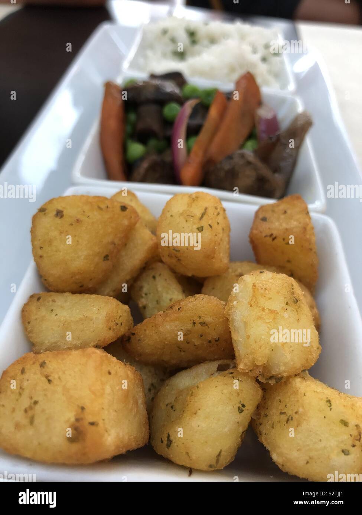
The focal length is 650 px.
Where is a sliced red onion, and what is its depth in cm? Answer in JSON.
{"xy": [181, 137], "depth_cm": 32.8}
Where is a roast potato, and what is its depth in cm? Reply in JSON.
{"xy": [244, 268], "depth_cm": 24.7}
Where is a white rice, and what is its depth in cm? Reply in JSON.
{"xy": [209, 51], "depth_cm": 42.3}
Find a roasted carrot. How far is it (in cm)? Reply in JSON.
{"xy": [113, 132], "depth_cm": 33.1}
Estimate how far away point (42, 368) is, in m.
0.207
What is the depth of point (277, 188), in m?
0.310
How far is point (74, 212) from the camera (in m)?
0.234
